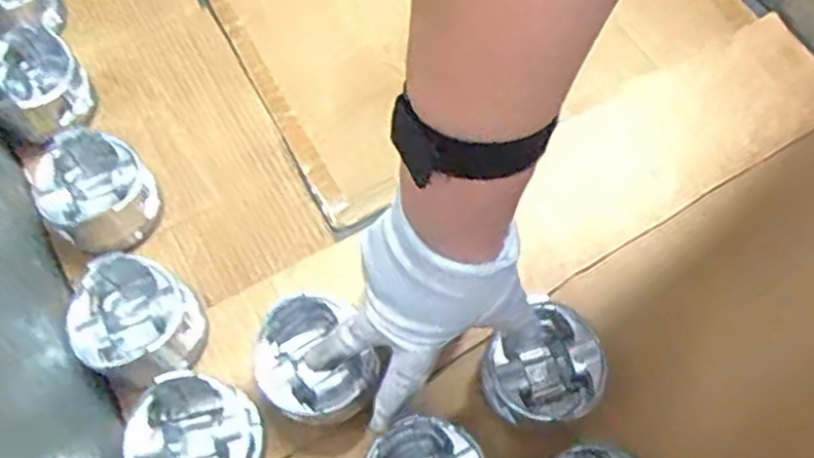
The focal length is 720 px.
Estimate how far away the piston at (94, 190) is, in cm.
58.9
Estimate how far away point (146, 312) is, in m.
0.513
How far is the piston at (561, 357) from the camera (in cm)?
53.0
